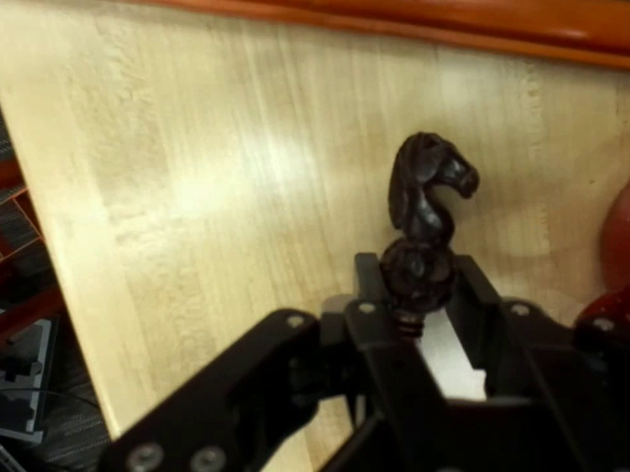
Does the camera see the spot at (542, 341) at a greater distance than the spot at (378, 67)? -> Nope
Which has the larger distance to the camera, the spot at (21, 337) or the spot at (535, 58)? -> The spot at (21, 337)
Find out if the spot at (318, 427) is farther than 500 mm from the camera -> Nope
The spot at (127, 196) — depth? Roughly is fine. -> Approx. 176 mm
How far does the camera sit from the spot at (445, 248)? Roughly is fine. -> Approx. 159 mm
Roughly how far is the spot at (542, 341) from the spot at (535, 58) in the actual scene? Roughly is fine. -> Approx. 102 mm
